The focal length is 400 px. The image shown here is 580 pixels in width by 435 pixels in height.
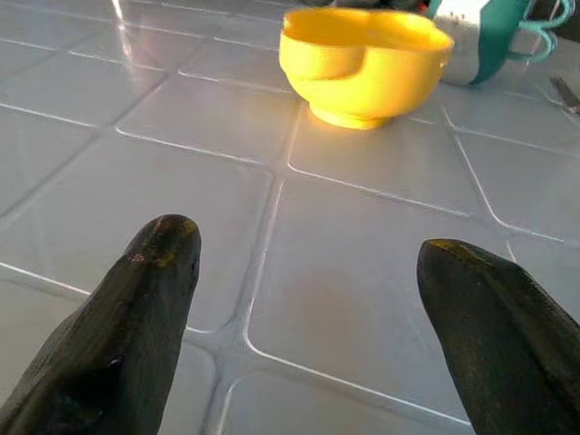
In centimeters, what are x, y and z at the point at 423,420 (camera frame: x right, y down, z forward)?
(3.8, 5.8, 11.2)

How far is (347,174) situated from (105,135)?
0.14 meters

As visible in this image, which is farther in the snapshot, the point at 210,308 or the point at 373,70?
the point at 373,70

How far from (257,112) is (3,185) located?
0.497ft

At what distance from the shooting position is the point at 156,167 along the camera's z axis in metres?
0.20

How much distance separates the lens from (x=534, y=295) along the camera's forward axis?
0.07 m

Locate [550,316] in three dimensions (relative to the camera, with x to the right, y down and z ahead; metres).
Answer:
(0.042, 0.016, 0.065)

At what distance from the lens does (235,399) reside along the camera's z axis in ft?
0.37

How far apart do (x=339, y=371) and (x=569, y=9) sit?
32.8cm

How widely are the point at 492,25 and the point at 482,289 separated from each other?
31.4cm

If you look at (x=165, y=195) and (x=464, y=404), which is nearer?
(x=464, y=404)

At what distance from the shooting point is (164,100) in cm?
27.1

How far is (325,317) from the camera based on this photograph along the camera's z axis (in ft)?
0.45

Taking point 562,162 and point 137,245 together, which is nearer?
point 137,245

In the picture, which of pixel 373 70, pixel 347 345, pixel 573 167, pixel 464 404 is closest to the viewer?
pixel 464 404

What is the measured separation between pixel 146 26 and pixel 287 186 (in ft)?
1.07

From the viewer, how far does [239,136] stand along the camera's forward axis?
0.781 ft

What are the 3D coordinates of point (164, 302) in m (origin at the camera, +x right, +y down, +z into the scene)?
(-0.024, 0.016, 0.075)

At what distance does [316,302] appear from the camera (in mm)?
142

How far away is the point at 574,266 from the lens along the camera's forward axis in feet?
0.57

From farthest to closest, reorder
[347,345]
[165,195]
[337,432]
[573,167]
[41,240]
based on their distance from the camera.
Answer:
[573,167] → [165,195] → [41,240] → [347,345] → [337,432]

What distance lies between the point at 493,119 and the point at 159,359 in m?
0.30

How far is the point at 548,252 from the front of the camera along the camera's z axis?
0.18m
